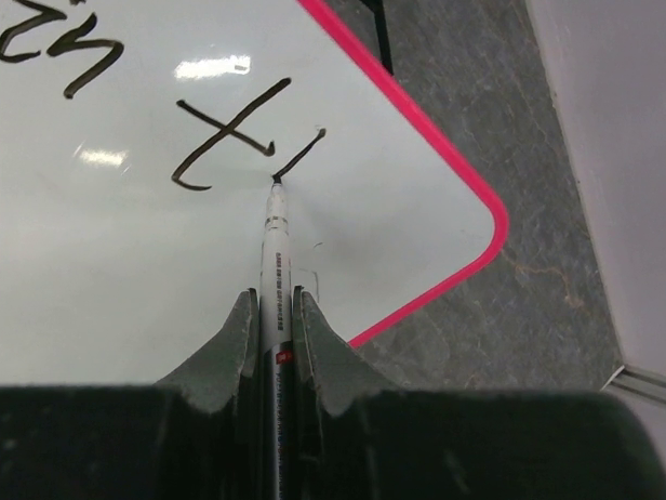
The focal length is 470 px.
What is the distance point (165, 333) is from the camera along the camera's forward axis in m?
0.239

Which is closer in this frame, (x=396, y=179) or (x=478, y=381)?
(x=396, y=179)

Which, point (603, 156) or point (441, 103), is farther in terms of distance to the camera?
point (603, 156)

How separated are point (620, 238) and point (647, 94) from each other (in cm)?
17.3

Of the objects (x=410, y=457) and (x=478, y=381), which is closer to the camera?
(x=410, y=457)

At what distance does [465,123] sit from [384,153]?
31.5 cm

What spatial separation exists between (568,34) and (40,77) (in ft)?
1.693

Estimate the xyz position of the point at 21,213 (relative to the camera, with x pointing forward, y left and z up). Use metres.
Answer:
(0.192, 0.138, 0.016)

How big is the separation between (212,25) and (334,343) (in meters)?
0.118

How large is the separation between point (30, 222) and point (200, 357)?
6.10 inches

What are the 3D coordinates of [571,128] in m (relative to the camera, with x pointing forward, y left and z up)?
(0.546, -0.263, 0.135)

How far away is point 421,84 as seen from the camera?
43.9cm

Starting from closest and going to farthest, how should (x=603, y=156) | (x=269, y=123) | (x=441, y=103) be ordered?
(x=269, y=123), (x=441, y=103), (x=603, y=156)

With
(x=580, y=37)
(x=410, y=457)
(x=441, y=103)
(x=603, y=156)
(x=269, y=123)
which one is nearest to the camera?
(x=410, y=457)

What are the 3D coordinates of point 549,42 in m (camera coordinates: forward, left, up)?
(0.516, -0.227, 0.219)

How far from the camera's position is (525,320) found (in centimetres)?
54.5

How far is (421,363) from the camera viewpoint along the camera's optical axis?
1.559 ft

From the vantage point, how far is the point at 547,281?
55.6 cm

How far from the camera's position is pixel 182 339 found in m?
0.242

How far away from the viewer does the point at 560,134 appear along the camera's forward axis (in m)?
0.542

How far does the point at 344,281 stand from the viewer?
0.734 feet

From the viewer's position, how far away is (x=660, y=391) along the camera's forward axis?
63.5cm

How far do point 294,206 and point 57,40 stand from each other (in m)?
0.107
